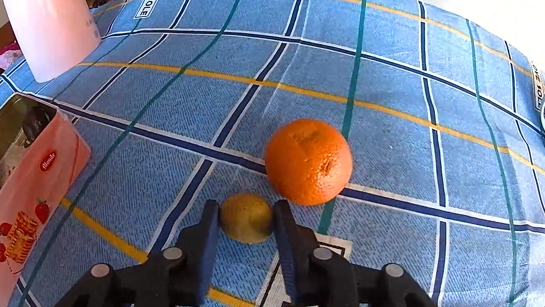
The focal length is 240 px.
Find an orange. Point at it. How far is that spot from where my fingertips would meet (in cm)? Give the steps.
Where the fingertips would meet: pixel (246, 211), depth ~ 12.9 cm
Orange: pixel (308, 155), depth ~ 11.1 cm
Forward = object depth - fingertip depth = 11.1 - 12.9 = -1.8 cm
Right of the fingertips ~ 2.9 cm
Down from the fingertips ~ -3.2 cm
Straight-line distance = sqrt(forward**2 + right**2 + down**2) = sqrt((-1.8)**2 + 2.9**2 + (-3.2)**2) = 4.7 cm
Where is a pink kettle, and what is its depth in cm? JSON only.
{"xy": [54, 26], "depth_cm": 23.2}
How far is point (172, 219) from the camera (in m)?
0.126
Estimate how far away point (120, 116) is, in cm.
18.9
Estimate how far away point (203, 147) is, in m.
0.158
